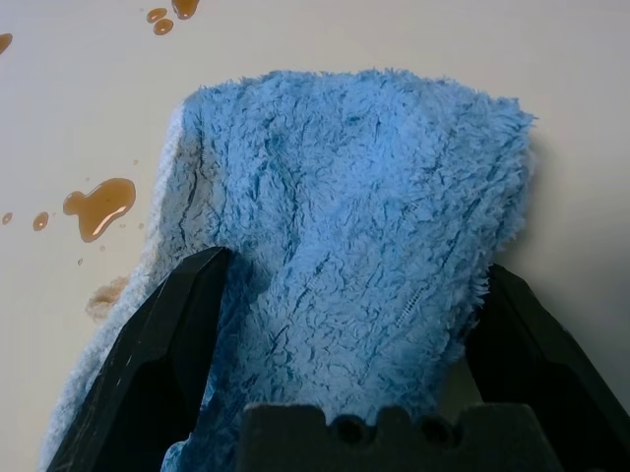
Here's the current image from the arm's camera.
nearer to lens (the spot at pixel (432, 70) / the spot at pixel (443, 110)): spot at pixel (443, 110)
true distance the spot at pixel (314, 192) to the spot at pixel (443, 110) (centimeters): 4.1
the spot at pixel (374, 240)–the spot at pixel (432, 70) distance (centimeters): 7.8
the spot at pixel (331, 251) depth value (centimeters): 10.4
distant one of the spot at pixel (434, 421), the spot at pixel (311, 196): spot at pixel (311, 196)
